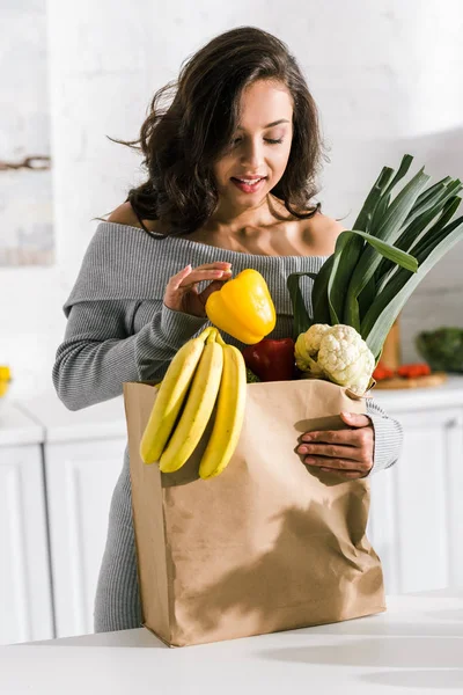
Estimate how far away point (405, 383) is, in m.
2.766
